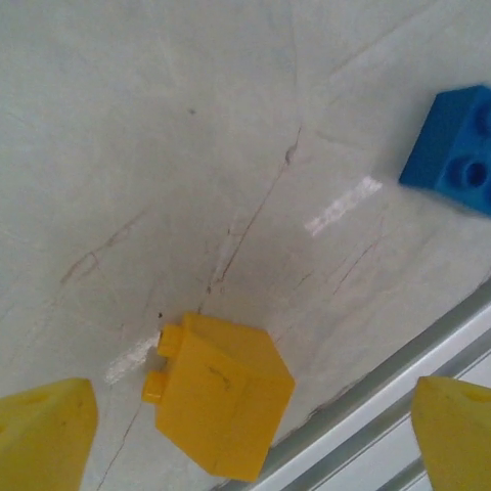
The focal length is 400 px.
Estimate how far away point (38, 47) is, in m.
0.102
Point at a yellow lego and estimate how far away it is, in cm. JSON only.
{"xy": [220, 393], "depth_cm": 10.6}
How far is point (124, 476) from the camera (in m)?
0.136
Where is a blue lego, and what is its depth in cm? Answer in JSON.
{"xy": [481, 153], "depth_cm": 11.4}
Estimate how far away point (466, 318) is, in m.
0.148
